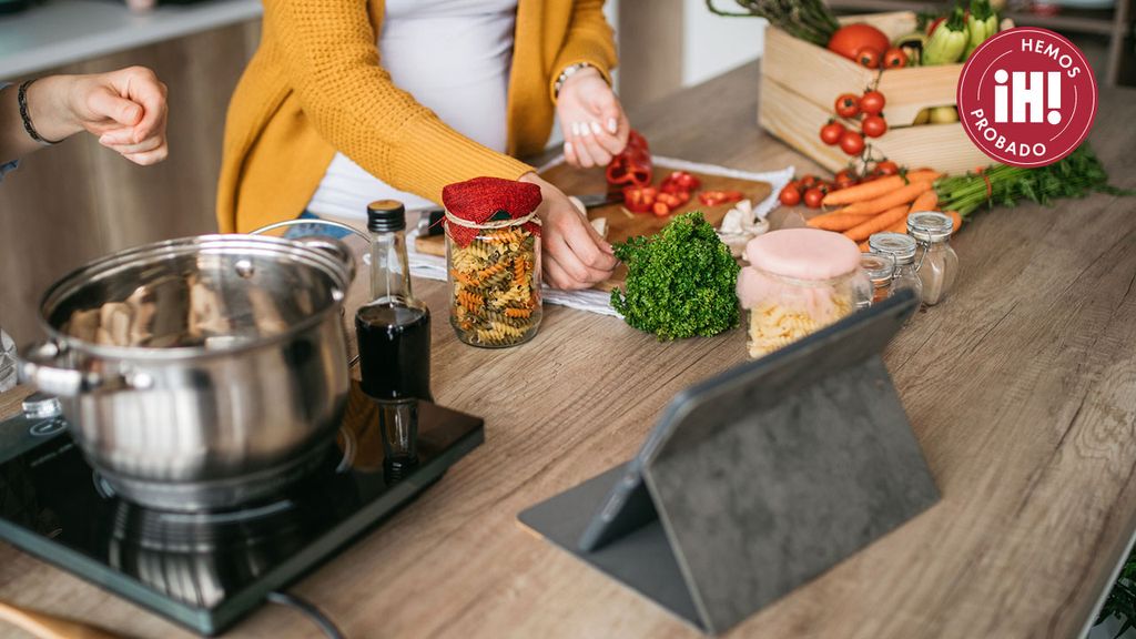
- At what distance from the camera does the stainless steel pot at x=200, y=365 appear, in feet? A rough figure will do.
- 4 feet.
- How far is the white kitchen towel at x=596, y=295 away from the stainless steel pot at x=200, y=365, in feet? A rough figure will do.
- 2 feet.
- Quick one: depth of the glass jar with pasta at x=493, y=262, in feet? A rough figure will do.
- 6 feet.
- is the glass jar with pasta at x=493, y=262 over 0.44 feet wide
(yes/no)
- No.
